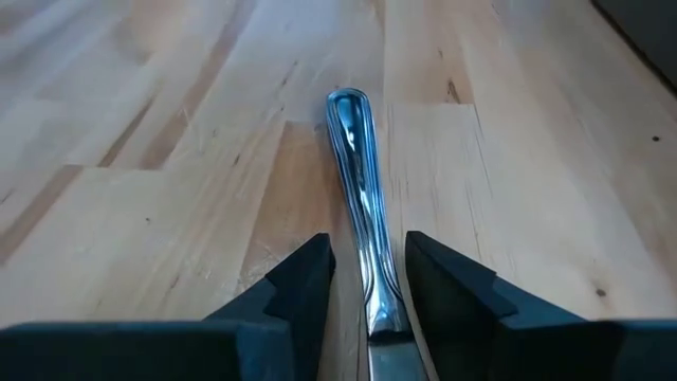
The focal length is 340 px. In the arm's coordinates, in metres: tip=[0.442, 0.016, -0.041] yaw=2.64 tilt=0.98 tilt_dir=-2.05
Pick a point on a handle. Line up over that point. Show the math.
Handle: at (360, 202)
Spot straight below the gripper: (371, 249)
Offset right in the image ≈ -0.003 m
Offset up in the image ≈ 0.007 m
Image right, in the arm's axes = (cos(yaw), sin(yaw)) = (cos(2.64), sin(2.64)) = (-0.877, 0.481)
Image up, in the arm's axes = (-sin(yaw), cos(yaw)) = (-0.481, -0.877)
Move = offset right * image right + offset up * image up = -0.003 * (-0.877, 0.481) + 0.007 * (-0.481, -0.877) = (-0.001, -0.008) m
Goal = tip + move = (0.442, 0.016) + (-0.001, -0.008) = (0.441, 0.008) m
Length of the move = sqrt((-0.001)^2 + (-0.008)^2) = 0.008 m
Lined up to begin with (within 0.02 m)? 0.008 < 0.02, so yes
